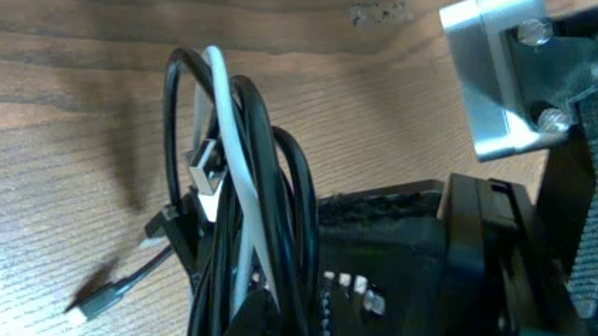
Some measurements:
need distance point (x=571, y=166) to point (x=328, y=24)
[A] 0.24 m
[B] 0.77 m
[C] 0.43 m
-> A
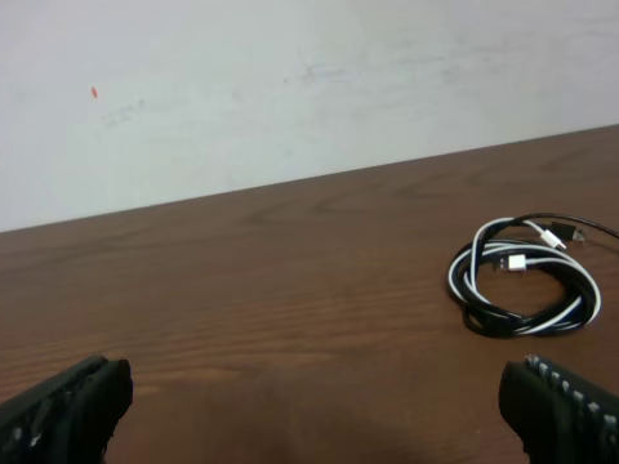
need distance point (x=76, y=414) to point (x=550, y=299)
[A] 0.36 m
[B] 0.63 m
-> A
